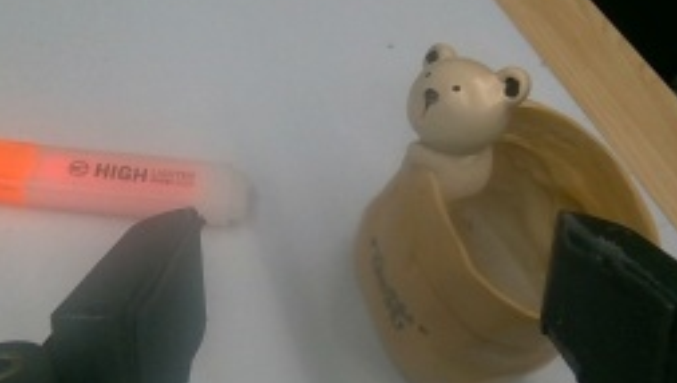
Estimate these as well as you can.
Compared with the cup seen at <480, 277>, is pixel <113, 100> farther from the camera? Yes
